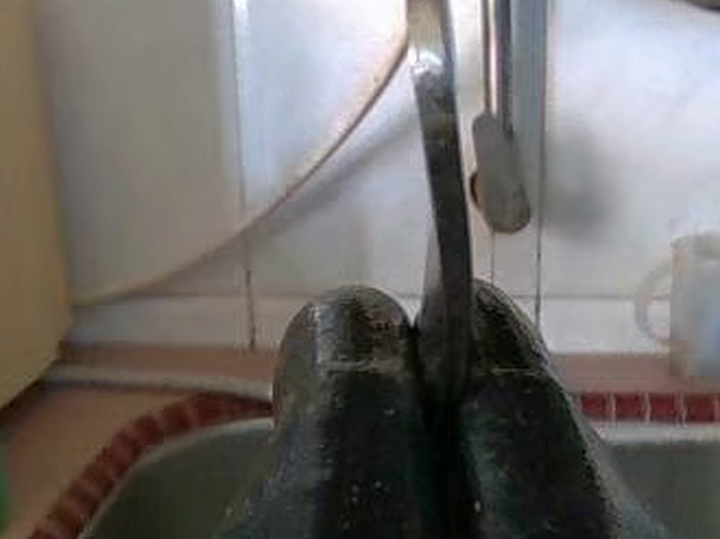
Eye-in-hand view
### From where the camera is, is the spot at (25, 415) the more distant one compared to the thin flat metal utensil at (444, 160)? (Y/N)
Y.

